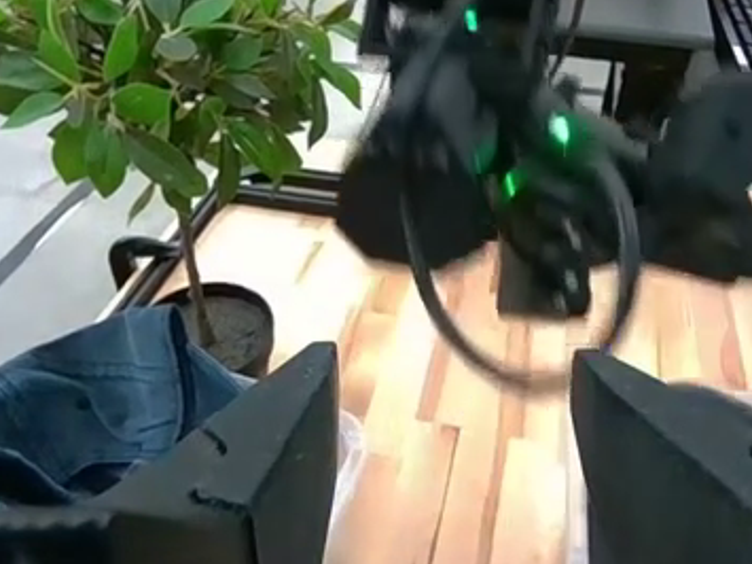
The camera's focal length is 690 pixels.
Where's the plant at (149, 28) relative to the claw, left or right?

Left

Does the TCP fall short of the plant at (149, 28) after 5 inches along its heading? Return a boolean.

True

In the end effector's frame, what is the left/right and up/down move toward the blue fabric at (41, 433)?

Left 9.9 inches, down 8.3 inches

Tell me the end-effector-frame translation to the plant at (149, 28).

Left 5.9 inches, up 1.8 inches, forward 11.6 inches

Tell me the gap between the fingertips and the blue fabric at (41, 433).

17.3 inches

